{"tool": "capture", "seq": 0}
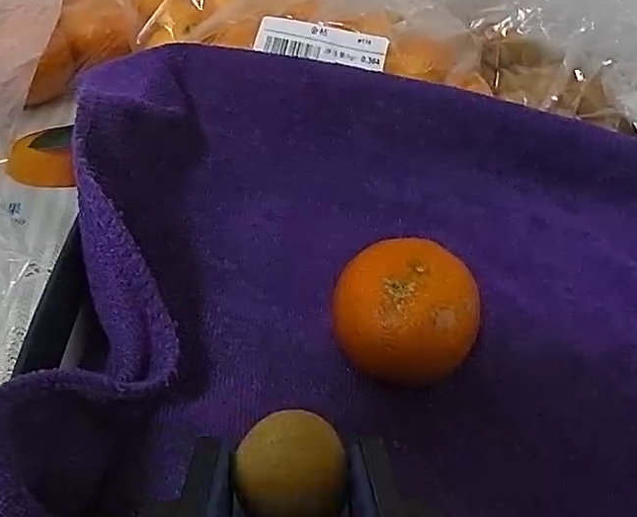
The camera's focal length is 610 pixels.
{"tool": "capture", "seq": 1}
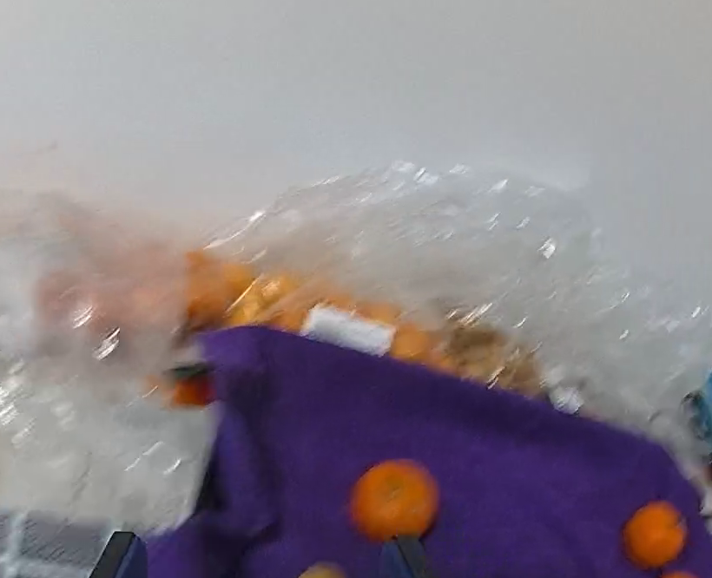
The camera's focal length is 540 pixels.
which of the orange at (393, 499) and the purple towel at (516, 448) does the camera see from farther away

The purple towel

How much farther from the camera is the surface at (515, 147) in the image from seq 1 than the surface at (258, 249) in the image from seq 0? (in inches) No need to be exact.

9 inches

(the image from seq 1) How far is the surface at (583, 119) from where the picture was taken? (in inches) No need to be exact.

17 inches

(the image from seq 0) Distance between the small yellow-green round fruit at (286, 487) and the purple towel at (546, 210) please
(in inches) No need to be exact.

7 inches

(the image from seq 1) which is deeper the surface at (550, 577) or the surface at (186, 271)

The surface at (186, 271)

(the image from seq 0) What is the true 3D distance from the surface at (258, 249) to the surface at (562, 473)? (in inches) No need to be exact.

5 inches

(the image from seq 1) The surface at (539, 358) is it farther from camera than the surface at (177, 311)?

Yes

